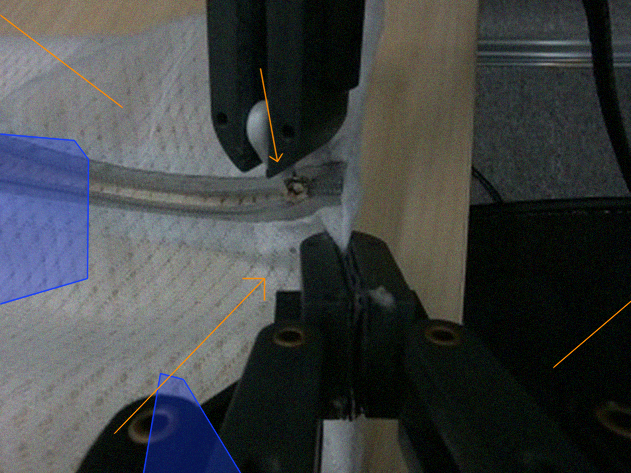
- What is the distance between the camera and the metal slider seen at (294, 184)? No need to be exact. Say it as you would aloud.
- twelve centimetres
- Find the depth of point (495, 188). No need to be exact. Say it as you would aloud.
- seventy-five centimetres
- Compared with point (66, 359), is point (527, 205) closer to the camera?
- no
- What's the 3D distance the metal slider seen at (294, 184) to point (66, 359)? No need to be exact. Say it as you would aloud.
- eight centimetres
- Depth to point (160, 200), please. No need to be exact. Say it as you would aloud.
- fourteen centimetres
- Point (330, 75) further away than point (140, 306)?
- no
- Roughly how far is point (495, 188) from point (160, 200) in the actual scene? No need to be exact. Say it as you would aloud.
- seventy-two centimetres
